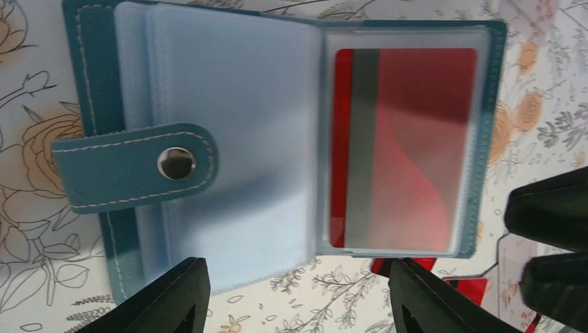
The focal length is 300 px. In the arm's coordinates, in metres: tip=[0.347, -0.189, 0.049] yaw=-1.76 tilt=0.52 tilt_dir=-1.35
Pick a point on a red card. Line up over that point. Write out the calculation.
Red card: at (409, 139)
Going straight down, the gripper lands at: (271, 241)
Error right in the picture ≈ 0.058 m
Error up in the picture ≈ 0.037 m
Picture right, in the arm's axes = (cos(yaw), sin(yaw)) = (cos(-1.76), sin(-1.76)) = (-0.188, -0.982)
Picture up, in the arm's axes = (-sin(yaw), cos(yaw)) = (0.982, -0.188)
Move = error right * picture right + error up * picture up = 0.058 * (-0.188, -0.982) + 0.037 * (0.982, -0.188) = (0.025, -0.064) m
Target = tip + move = (0.347, -0.189) + (0.025, -0.064) = (0.372, -0.253) m
Distance to move = sqrt(0.025^2 + (-0.064)^2) = 0.069 m
Lined up to begin with (within 0.02 m)? 0.069 >= 0.02, so no
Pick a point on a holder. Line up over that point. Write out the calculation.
Holder: at (96, 83)
Going straight down, the gripper lands at: (271, 241)
Error right in the picture ≈ -0.050 m
Error up in the picture ≈ 0.060 m
Picture right, in the arm's axes = (cos(yaw), sin(yaw)) = (cos(-1.76), sin(-1.76)) = (-0.188, -0.982)
Picture up, in the arm's axes = (-sin(yaw), cos(yaw)) = (0.982, -0.188)
Move = error right * picture right + error up * picture up = -0.050 * (-0.188, -0.982) + 0.060 * (0.982, -0.188) = (0.068, 0.038) m
Target = tip + move = (0.347, -0.189) + (0.068, 0.038) = (0.415, -0.151) m
Distance to move = sqrt(0.068^2 + 0.038^2) = 0.078 m
Lined up to begin with (within 0.02 m)? 0.078 >= 0.02, so no
